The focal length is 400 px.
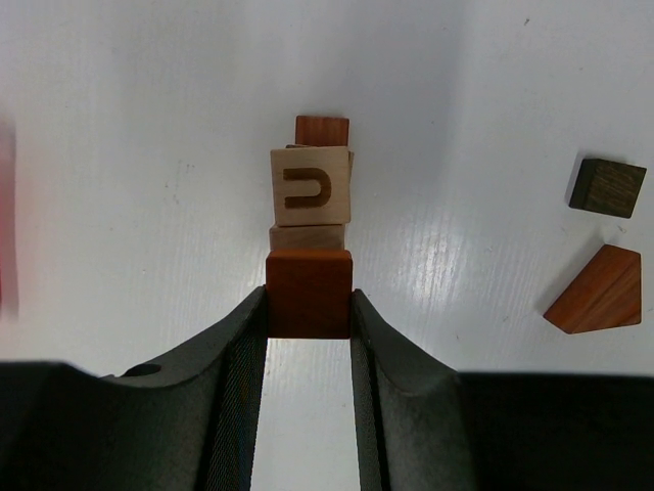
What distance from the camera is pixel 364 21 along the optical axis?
22.3 centimetres

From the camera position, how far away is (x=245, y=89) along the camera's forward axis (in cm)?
23.1

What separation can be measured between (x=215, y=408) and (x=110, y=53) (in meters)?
0.232

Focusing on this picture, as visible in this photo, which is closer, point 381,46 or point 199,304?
point 381,46

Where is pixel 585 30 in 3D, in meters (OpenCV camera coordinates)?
(0.147, -0.123, 0.223)

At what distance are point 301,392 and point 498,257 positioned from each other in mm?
155

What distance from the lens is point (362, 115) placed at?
0.765 ft

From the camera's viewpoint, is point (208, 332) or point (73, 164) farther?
point (73, 164)

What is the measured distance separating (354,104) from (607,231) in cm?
17.5

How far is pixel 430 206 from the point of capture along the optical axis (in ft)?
0.799

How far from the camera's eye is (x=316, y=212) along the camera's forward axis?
0.155 m

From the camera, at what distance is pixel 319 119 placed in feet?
0.724

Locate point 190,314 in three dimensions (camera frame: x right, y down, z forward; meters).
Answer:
(-0.087, 0.043, 0.258)

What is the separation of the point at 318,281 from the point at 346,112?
0.431 ft

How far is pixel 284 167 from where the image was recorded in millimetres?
152

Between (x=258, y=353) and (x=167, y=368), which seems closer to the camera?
(x=167, y=368)

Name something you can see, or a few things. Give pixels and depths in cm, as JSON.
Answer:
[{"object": "tan U-marked block", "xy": [310, 185], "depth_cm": 15.3}, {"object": "reddish-brown block", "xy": [309, 295], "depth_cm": 14.1}]

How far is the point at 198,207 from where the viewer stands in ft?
0.803
